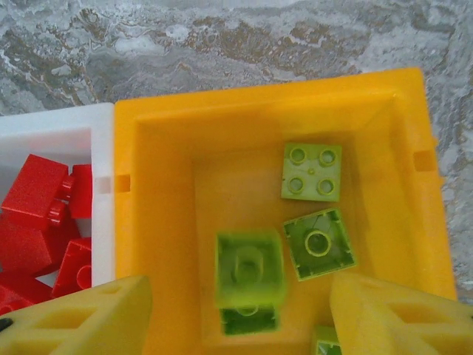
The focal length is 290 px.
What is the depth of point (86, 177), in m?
0.165
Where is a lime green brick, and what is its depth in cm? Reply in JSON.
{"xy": [250, 268], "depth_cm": 15.2}
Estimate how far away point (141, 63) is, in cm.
20.7
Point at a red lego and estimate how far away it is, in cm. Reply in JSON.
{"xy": [33, 205], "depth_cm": 14.6}
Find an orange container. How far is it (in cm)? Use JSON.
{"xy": [199, 155], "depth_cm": 17.6}
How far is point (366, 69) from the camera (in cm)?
18.2
